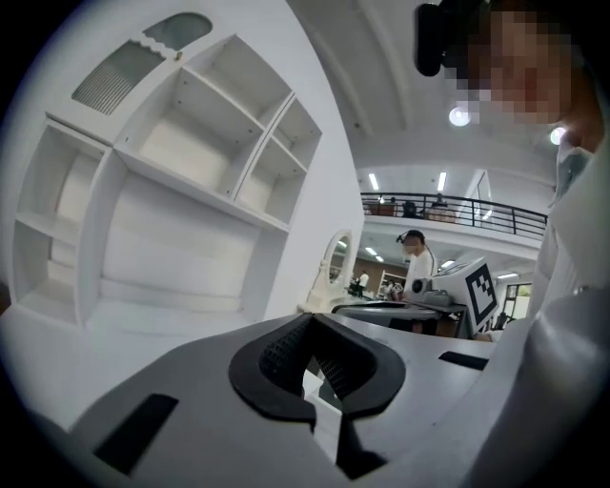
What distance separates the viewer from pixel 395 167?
12.624ft

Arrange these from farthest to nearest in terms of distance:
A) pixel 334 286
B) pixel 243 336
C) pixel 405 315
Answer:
pixel 334 286 → pixel 405 315 → pixel 243 336

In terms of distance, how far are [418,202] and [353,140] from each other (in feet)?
9.594

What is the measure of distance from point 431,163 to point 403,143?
101.4cm

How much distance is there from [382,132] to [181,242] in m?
5.355

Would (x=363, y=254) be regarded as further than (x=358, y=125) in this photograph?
Yes

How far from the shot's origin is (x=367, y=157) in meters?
4.133

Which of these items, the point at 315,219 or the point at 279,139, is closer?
the point at 279,139

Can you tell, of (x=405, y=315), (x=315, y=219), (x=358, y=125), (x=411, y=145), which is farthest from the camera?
(x=358, y=125)

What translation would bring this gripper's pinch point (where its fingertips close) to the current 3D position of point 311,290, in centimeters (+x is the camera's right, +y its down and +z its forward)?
(2.8, 39.3, 122.8)

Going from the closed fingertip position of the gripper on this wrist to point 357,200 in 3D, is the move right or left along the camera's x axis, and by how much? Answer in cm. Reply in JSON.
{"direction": "right", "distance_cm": 72.1}

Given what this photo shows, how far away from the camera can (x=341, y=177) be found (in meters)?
1.500

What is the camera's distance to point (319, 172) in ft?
3.843

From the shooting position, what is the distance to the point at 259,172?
0.740 metres

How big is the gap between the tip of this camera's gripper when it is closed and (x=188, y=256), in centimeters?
68.9

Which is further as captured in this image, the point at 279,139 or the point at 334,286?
the point at 334,286

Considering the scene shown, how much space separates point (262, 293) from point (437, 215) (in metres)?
4.200

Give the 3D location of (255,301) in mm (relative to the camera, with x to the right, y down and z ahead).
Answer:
(-260, 296, 681)

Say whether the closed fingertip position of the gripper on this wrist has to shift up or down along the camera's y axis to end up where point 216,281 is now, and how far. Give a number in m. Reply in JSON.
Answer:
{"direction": "down", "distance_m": 0.142}

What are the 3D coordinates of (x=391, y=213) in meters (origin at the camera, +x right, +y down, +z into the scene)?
(2.424, -0.854, 3.806)

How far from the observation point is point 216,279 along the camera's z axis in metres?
0.656

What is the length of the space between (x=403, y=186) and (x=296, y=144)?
15.787 ft

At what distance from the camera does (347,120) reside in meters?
3.701

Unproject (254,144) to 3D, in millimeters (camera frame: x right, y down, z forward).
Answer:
(-201, -381, 474)

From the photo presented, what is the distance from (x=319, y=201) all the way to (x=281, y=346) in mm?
1241

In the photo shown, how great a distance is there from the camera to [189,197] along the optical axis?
505 millimetres

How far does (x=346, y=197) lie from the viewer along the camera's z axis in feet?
5.451
